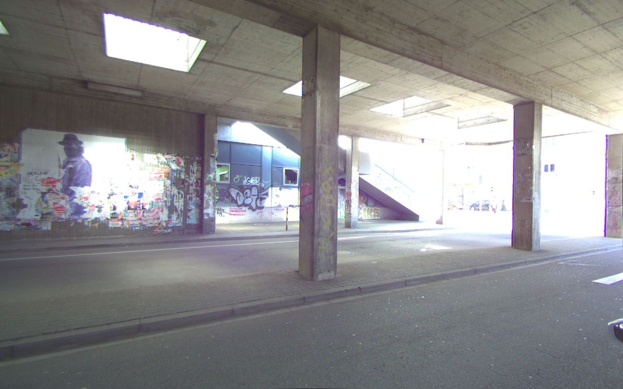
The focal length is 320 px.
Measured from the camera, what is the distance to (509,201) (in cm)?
950

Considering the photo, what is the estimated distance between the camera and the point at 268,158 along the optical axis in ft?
57.6

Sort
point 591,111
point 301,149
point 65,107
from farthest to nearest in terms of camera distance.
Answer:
point 591,111 → point 65,107 → point 301,149

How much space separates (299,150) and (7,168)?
9.64 metres

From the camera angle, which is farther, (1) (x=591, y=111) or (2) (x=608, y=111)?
(2) (x=608, y=111)

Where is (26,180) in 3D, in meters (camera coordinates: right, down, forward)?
(-8.72, -0.48, 9.69)

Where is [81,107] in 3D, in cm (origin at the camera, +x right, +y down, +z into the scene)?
(-752, -280, 1036)

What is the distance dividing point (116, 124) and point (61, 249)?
437cm

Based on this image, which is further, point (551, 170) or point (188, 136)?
point (551, 170)

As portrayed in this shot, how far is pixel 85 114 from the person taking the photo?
10.4m

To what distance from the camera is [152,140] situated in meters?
11.5

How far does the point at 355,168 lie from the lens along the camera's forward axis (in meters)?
16.1

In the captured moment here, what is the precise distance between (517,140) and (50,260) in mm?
12218

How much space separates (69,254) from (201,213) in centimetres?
476

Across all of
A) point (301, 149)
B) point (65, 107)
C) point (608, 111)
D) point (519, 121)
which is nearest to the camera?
point (301, 149)

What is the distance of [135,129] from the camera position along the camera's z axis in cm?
1116

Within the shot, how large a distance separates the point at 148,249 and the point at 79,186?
3976mm

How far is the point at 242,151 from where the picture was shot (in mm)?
16736

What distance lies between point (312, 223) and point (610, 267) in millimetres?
6825

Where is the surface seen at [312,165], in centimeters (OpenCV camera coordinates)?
(-3, -49, 521)

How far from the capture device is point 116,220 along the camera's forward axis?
35.8ft

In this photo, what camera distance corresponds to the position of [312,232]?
5.18m

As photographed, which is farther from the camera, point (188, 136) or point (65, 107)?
point (188, 136)
